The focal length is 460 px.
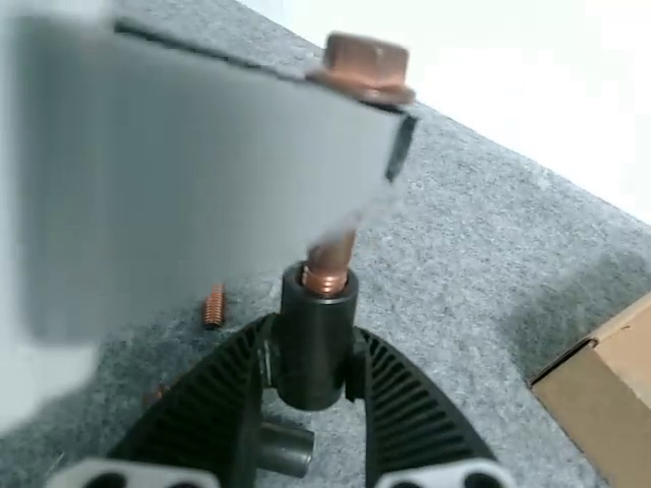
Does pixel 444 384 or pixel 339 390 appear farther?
pixel 444 384

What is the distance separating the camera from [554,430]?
0.23 m

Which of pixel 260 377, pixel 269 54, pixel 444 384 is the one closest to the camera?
pixel 260 377

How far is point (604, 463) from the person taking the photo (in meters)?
0.21

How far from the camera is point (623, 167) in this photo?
37.0cm

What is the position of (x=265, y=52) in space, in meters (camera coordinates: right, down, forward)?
(-0.064, -0.173, 0.414)

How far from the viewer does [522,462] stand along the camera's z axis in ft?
0.70

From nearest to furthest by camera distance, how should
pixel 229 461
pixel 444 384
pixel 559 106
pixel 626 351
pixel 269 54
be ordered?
1. pixel 229 461
2. pixel 444 384
3. pixel 626 351
4. pixel 559 106
5. pixel 269 54

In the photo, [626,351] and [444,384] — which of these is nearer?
[444,384]

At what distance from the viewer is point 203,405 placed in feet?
0.29

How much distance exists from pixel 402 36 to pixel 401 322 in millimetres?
273

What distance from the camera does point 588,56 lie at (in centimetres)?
34.2

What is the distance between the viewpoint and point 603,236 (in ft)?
1.14

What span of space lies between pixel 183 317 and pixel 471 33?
1.038 ft

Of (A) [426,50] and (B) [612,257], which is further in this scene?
(A) [426,50]

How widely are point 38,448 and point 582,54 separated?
404 millimetres

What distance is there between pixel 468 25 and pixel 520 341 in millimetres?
256

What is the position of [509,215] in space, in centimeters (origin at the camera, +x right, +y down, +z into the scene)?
(12.6, -2.2, 33.9)

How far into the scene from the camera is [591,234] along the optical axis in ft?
1.14

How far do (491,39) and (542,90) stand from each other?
0.06 metres

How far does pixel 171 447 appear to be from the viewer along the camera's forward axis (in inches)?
3.12

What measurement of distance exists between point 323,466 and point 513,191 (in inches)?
10.13

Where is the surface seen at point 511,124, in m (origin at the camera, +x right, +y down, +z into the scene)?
(0.149, -0.103, 0.395)
